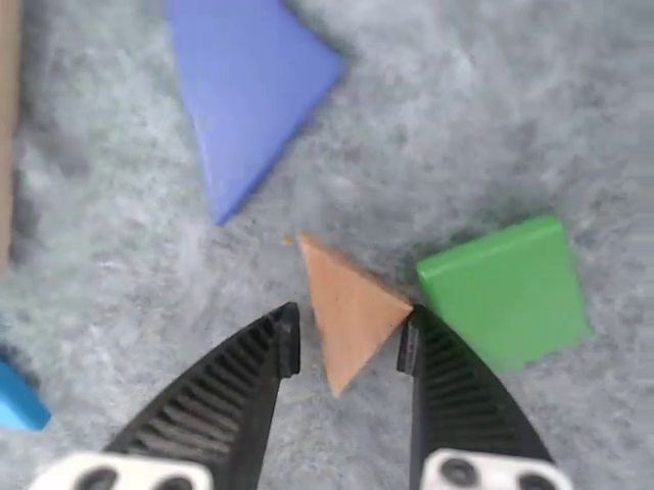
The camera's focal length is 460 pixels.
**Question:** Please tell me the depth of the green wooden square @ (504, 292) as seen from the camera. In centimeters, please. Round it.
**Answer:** approximately 12 centimeters

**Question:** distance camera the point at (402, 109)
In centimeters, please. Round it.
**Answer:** approximately 11 centimeters

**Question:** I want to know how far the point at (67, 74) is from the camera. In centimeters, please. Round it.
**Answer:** approximately 10 centimeters

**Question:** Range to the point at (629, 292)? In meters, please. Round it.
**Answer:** approximately 0.13 meters

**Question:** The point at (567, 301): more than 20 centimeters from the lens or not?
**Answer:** nope

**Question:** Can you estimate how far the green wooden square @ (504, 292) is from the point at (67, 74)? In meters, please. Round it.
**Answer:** approximately 0.12 meters

